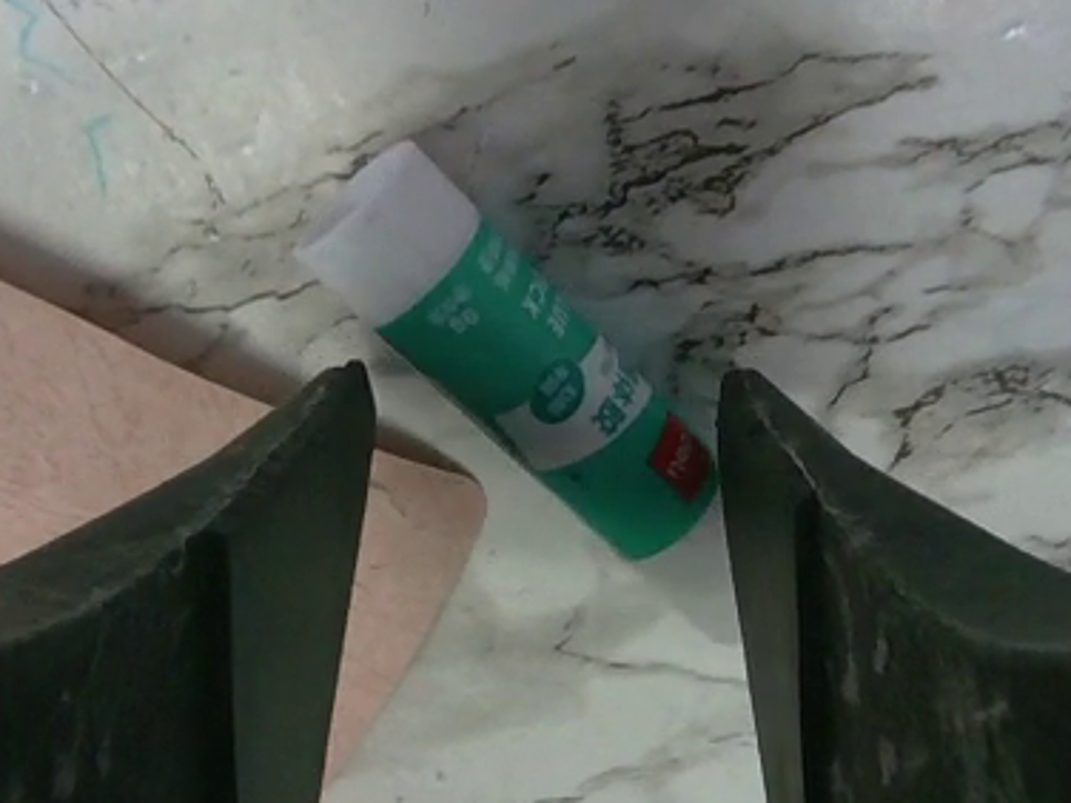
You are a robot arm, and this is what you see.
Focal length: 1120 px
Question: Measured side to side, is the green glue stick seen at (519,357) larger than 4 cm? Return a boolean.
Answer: false

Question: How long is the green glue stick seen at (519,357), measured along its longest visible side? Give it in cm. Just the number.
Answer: 6.1

